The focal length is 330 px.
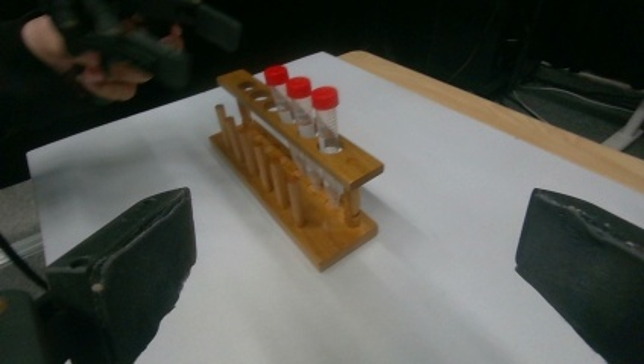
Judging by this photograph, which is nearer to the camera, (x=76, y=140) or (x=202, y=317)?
(x=202, y=317)

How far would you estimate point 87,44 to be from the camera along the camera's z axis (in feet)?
0.679

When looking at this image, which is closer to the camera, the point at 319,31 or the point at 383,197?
the point at 383,197

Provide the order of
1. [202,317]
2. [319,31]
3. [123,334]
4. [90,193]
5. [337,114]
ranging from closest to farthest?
1. [123,334]
2. [202,317]
3. [90,193]
4. [337,114]
5. [319,31]

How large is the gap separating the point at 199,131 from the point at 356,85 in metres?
0.256

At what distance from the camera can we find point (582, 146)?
42.7cm

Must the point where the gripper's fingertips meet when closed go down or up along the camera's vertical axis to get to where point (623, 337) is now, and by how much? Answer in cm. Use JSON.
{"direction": "down", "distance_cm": 2.3}

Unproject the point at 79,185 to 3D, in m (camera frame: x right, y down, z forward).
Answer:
(-0.283, 0.005, 0.383)

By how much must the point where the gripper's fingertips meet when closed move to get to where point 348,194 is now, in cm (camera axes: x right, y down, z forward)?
(1.4, 0.4, 16.1)

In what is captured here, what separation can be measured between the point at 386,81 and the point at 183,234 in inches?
20.50

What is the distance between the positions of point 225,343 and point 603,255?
241 mm

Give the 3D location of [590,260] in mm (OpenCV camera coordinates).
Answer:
(56, 16, 68)

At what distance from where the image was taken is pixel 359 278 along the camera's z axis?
0.279 m

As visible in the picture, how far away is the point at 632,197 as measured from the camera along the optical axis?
32.9cm

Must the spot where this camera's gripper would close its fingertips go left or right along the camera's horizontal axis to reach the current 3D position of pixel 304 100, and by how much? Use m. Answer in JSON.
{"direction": "left", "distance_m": 0.023}

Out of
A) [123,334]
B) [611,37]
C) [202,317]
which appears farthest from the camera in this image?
[611,37]

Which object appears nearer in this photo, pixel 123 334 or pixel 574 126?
pixel 123 334

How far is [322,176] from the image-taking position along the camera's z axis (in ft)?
0.970

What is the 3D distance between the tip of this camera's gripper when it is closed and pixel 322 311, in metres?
0.174

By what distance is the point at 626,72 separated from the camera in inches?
65.55

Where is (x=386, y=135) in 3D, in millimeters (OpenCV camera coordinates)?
(85, -60, 431)

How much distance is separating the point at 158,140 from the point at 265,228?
232 mm

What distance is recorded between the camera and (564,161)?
376mm

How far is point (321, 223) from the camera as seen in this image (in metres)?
0.305

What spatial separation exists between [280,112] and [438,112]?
0.262 meters

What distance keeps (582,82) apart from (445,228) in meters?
2.003

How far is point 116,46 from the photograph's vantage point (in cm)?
21.0
